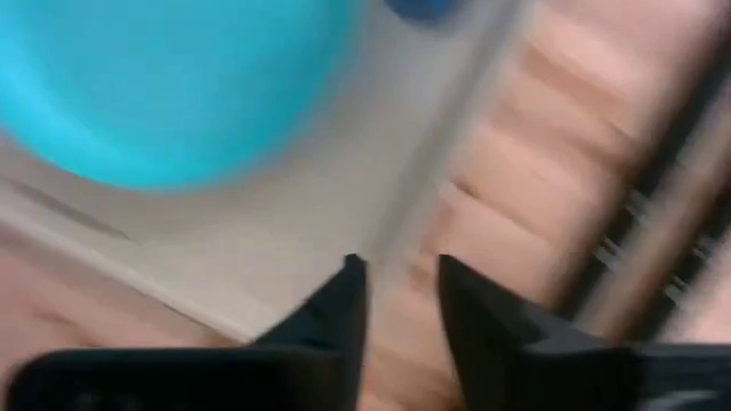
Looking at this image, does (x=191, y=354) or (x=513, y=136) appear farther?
(x=513, y=136)

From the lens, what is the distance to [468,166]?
252 mm

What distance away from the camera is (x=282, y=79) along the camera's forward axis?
0.25m

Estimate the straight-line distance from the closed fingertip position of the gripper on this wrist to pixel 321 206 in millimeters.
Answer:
155

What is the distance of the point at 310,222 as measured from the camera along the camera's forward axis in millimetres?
257

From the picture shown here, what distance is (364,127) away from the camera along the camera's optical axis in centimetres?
25.1

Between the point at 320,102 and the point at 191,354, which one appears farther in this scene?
the point at 320,102

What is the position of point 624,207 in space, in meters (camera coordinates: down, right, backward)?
(0.000, 0.169, -0.246)

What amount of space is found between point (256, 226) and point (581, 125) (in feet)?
0.77

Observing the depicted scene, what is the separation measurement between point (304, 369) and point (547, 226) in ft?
0.81

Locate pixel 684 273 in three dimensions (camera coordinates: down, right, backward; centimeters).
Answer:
(4.3, 20.0, -23.4)

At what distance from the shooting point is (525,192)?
25.2 centimetres

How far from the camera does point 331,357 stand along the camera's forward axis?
0.06 m

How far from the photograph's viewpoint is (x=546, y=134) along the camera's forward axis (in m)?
0.25

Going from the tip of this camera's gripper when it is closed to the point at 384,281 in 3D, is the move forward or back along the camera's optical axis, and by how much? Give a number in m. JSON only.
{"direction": "forward", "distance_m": 0.150}

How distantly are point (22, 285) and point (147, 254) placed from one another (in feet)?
0.32

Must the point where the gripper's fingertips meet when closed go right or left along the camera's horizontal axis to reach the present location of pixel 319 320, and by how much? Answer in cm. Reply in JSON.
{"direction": "left", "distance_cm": 2.0}

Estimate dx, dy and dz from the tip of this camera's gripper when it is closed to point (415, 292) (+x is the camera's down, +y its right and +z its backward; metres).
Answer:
(0.042, 0.020, -0.150)

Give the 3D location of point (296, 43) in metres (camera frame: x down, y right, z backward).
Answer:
(-0.109, -0.051, -0.247)

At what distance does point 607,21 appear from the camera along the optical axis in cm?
24.3

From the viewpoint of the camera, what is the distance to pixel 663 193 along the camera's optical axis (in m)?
0.24

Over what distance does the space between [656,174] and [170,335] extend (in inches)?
13.87

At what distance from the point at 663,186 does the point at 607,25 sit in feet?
0.37

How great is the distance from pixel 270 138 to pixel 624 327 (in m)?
0.27
